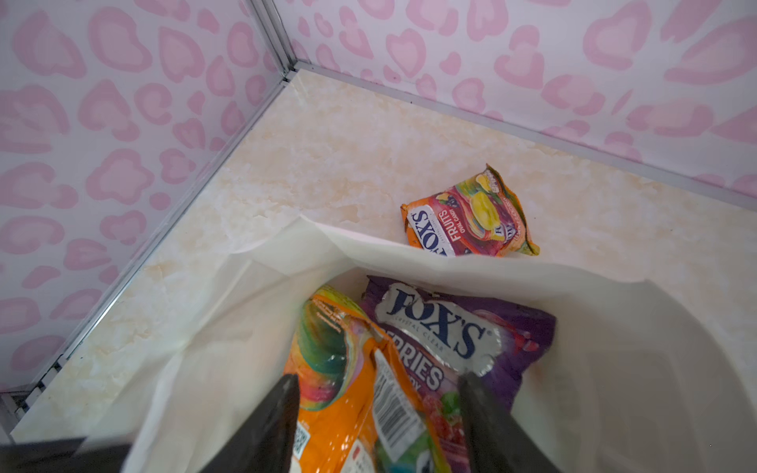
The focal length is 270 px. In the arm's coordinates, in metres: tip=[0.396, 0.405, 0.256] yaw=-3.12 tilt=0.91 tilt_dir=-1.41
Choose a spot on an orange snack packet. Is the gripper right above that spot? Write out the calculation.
Orange snack packet: at (349, 409)
Spot straight below the gripper: (384, 386)
Gap right in the image ≈ -0.020 m
Gap up in the image ≈ -0.012 m
Image right, in the arm's axes = (cos(yaw), sin(yaw)) = (cos(-3.12), sin(-3.12)) = (-1.000, -0.022)
Image up, in the arm's axes = (-sin(yaw), cos(yaw)) = (0.022, -1.000)
Move = gap right * image right + gap up * image up = -0.020 * (-1.000, -0.022) + (-0.012) * (0.022, -1.000) = (0.020, 0.012) m
Target = tip + move = (0.396, 0.405) + (0.020, 0.012) = (0.416, 0.417) m
Distance to move = sqrt(0.020^2 + 0.012^2) = 0.023 m
Lined up (within 0.02 m)? 0.023 >= 0.02, so no
